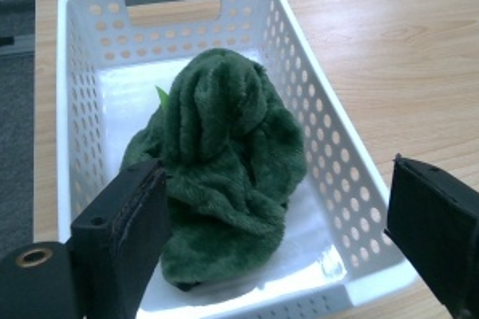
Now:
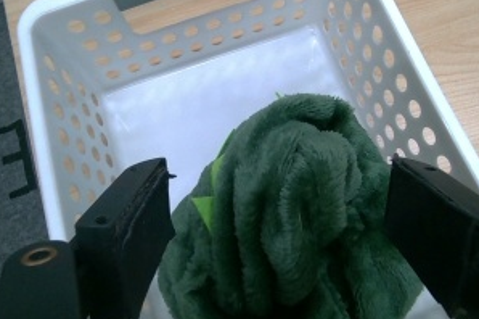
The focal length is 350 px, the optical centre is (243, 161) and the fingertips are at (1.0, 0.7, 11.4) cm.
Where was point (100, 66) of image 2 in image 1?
[102, 46]
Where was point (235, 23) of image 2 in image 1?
[200, 35]
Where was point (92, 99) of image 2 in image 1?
[92, 72]
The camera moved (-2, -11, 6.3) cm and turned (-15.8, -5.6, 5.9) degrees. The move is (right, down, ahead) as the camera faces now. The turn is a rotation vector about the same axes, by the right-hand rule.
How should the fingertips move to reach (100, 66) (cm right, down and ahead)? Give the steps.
Match in image 1: (102, 46)
Lens distortion: small
Corrected for the turn = (102, 46) rotated by (15.8, 5.6, -5.9) degrees = (107, -52)
Parallax in y = -52 - 66 = -118 px
Pixels from centre = -52 - 161 = -213 px
Depth = (focal length * move down - pixels from centre * move ahead) / parallax = (350 * (-11) - (-213) * 6.3) / (-118) = (-3850 - (-1341.9)) / (-118) = -2508.1 / (-118) = 21.3 cm
Right of the camera = (x - centre x) * depth / focal length = (100 - 243) * 21.3 / 350 = -8.7 cm
Down from the camera = (y - centre y) * depth / focal length = (66 - 161) * 21.3 / 350 = -5.8 cm
Offset = (right, down, depth) - fingertips = (-8.7, -5.8, 21.3) - (1.0, 0.7, 11.4) = (-9.7, -6.5, 9.9) cm
Between the fingers? no
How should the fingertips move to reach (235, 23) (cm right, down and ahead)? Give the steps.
Match in image 1: (200, 35)
Lens distortion: small
Corrected for the turn = (200, 35) rotated by (15.8, 5.6, -5.9) degrees = (211, -83)
Parallax in y = -83 - 23 = -106 px
Pixels from centre = -83 - 161 = -244 px
Depth = (focal length * move down - pixels from centre * move ahead) / parallax = (350 * (-11) - (-244) * 6.3) / (-106) = (-3850 - (-1537.2)) / (-106) = -2312.8 / (-106) = 21.8 cm
Right of the camera = (x - centre x) * depth / focal length = (235 - 243) * 21.8 / 350 = -0.5 cm
Down from the camera = (y - centre y) * depth / focal length = (23 - 161) * 21.8 / 350 = -8.6 cm
Offset = (right, down, depth) - fingertips = (-0.5, -8.6, 21.8) - (1.0, 0.7, 11.4) = (-1.5, -9.3, 10.4) cm
Between the fingers? no
